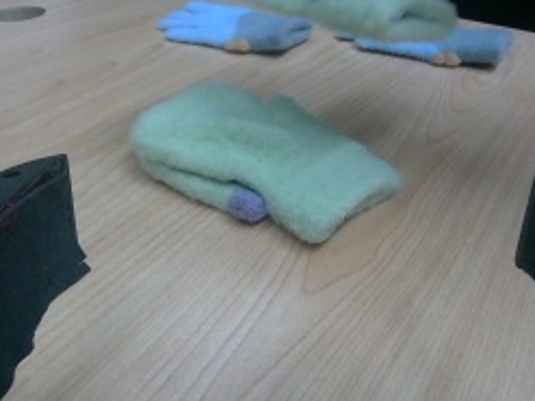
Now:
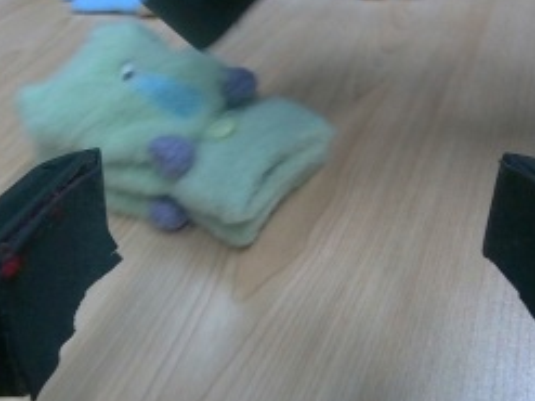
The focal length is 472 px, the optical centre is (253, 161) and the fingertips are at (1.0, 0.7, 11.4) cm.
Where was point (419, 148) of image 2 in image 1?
[487, 194]
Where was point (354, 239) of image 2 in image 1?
[422, 259]
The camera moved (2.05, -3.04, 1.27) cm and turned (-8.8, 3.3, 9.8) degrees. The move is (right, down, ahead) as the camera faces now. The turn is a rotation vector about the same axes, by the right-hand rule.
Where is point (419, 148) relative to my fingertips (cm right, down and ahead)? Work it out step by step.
Same point in image 1: (487, 194)
Lens distortion: small
Corrected for the turn = (487, 194) rotated by (8.8, -3.3, -9.8) degrees = (452, 84)
Shift in y = 84 - 148 = -64 px
Pixels from centre = 84 - 161 = -77 px
Depth = (focal length * move down - pixels from centre * move ahead) / shift = (472 * (-3.04) - (-77) * 1.27) / (-64) = (-1434.88 - (-97.79)) / (-64) = -1337.09 / (-64) = 20.9 cm
Right of the camera = (x - centre x) * depth / focal length = (419 - 253) * 20.9 / 472 = 7.4 cm
Down from the camera = (y - centre y) * depth / focal length = (148 - 161) * 20.9 / 472 = -0.6 cm
From the fingertips = (right, down, depth) - fingertips = (7.4, -0.6, 20.9) - (1.0, 0.7, 11.4) = (6.4, -1.3, 9.5) cm
If I closed now, would that point be between the fingertips? no
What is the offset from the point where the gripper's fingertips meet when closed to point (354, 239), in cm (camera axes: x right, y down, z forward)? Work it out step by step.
Same point in image 1: (422, 259)
Lens distortion: small
Corrected for the turn = (422, 259) rotated by (8.8, -3.3, -9.8) degrees = (397, 158)
Shift in y = 158 - 239 = -81 px
Pixels from centre = 158 - 161 = -3 px
Depth = (focal length * move down - pixels from centre * move ahead) / shift = (472 * (-3.04) - (-3) * 1.27) / (-81) = (-1434.88 - (-3.81)) / (-81) = -1431.07 / (-81) = 17.7 cm
Right of the camera = (x - centre x) * depth / focal length = (354 - 253) * 17.7 / 472 = 3.8 cm
Down from the camera = (y - centre y) * depth / focal length = (239 - 161) * 17.7 / 472 = 2.9 cm
From the fingertips = (right, down, depth) - fingertips = (3.8, 2.9, 17.7) - (1.0, 0.7, 11.4) = (2.8, 2.2, 6.3) cm
If I closed now, would that point be between the fingertips? no
